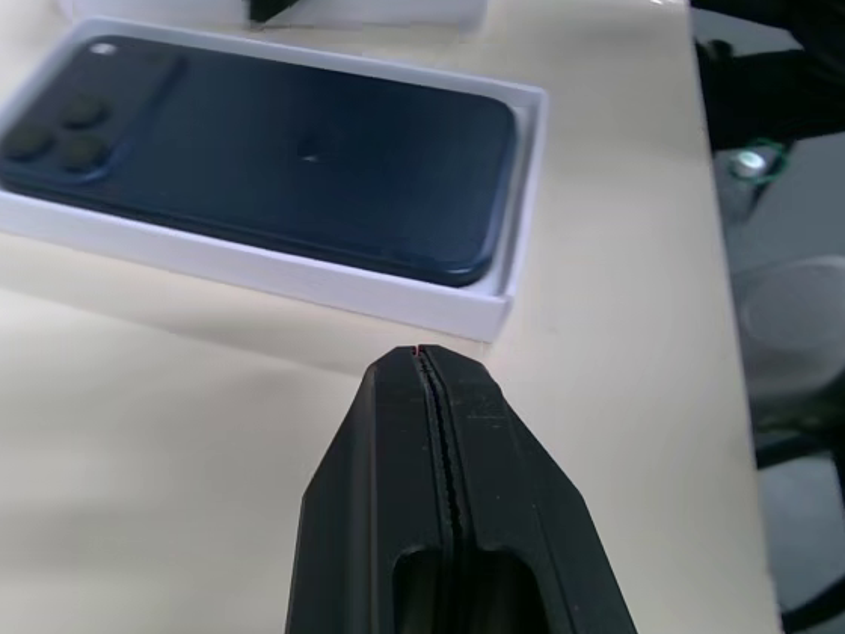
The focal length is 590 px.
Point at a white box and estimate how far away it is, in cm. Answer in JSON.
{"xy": [474, 310], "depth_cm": 15.4}
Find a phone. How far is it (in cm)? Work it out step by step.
Position in the image: (334, 132)
Edge pixels: (31, 104), (506, 199)
Apparent span = √((506 - 31)² + (199 - 104)²) = 484 px
Actual span ≈ 14.9 cm
Depth = focal length · actual span / apparent span = 590 · 14.9 / 484 = 18.2 cm
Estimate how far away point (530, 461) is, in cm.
6.8
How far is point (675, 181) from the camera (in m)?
0.199
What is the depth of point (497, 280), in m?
0.164
